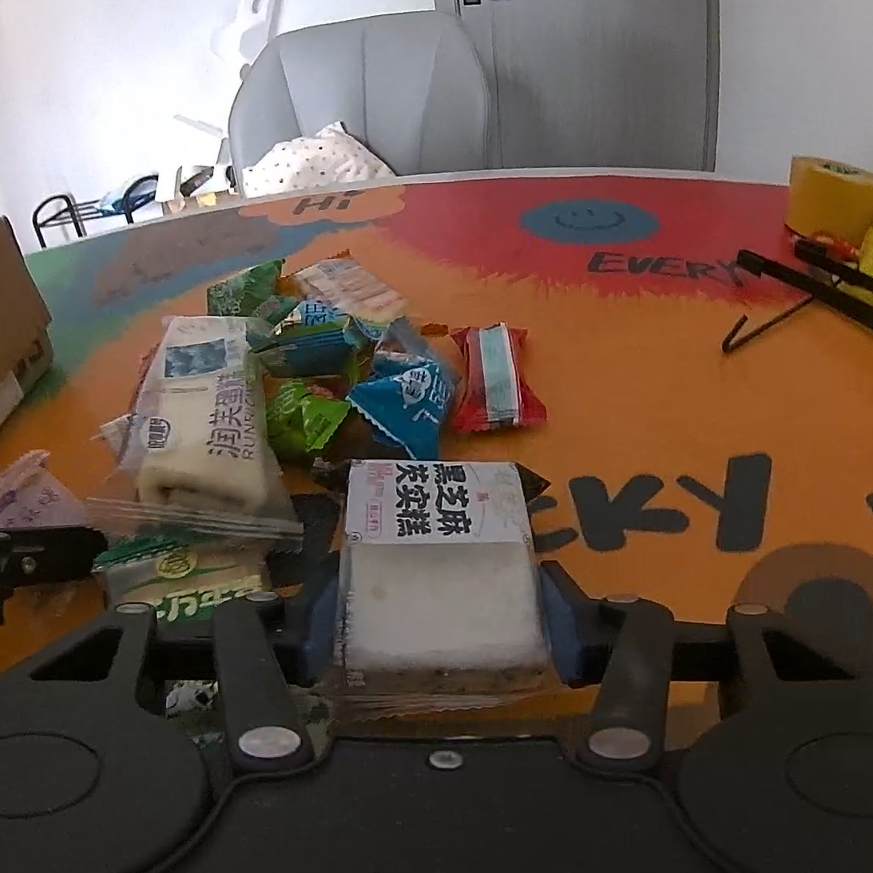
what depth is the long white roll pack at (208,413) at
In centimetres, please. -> It's 18.3 centimetres away.
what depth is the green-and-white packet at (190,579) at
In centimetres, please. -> It's 15.7 centimetres away.
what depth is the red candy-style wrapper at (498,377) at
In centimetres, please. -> It's 22.7 centimetres away.
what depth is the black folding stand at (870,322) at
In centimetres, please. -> It's 25.2 centimetres away.
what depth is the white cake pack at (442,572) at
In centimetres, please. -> It's 12.8 centimetres away.
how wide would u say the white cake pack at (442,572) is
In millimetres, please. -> It's about 43 millimetres across.
